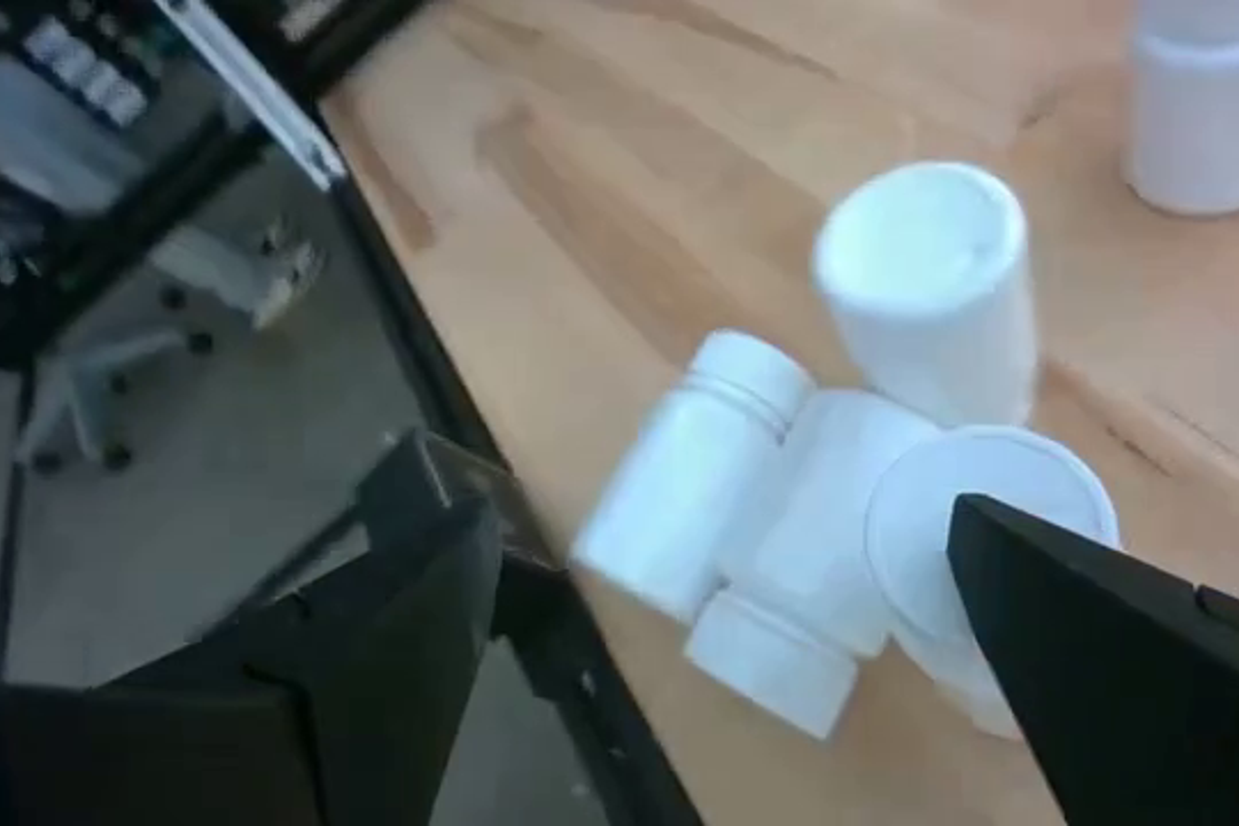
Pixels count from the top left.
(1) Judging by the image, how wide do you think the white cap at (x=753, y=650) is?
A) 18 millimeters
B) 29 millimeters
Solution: A) 18 millimeters
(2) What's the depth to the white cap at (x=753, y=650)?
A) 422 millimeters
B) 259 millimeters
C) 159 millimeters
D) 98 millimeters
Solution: C) 159 millimeters
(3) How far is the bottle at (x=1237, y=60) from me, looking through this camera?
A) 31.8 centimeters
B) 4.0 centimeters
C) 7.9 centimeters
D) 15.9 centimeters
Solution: D) 15.9 centimeters
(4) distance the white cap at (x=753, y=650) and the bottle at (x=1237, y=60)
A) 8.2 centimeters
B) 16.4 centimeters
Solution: B) 16.4 centimeters
